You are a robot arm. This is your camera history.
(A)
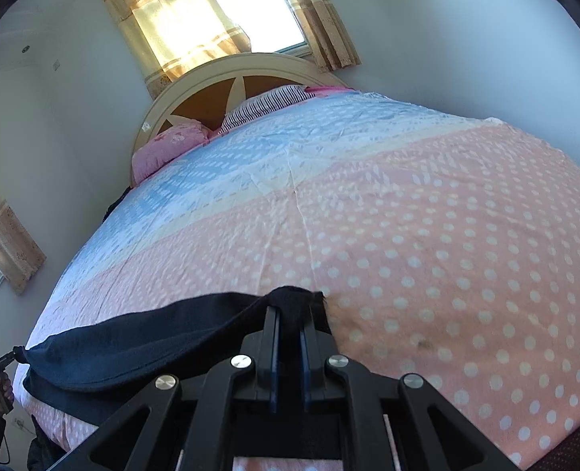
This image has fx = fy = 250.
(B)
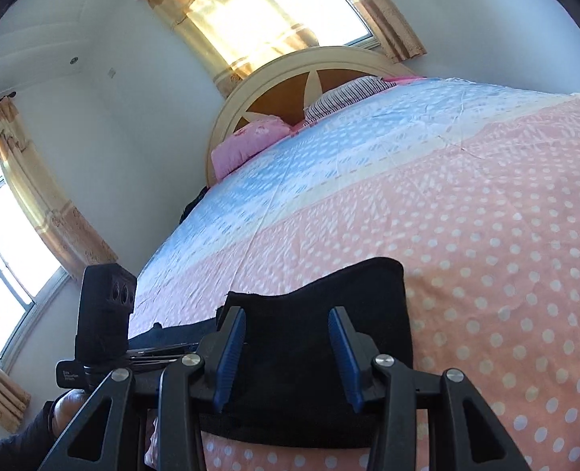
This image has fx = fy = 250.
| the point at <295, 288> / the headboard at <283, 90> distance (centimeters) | 176 |
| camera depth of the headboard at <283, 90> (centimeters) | 161 |
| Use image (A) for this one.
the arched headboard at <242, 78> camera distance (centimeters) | 151 |
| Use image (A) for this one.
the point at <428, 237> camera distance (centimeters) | 19 |
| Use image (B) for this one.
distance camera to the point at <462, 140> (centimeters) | 32 |
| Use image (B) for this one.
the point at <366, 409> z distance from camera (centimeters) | 6 |
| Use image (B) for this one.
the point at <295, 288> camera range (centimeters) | 27 |
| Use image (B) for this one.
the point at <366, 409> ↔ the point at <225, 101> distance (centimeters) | 205 |
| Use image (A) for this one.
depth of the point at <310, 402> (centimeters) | 6 |
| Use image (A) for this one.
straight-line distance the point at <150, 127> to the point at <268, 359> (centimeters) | 213 |
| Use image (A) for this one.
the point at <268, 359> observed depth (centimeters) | 7 |
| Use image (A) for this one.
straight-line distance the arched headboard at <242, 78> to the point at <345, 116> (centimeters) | 124 |
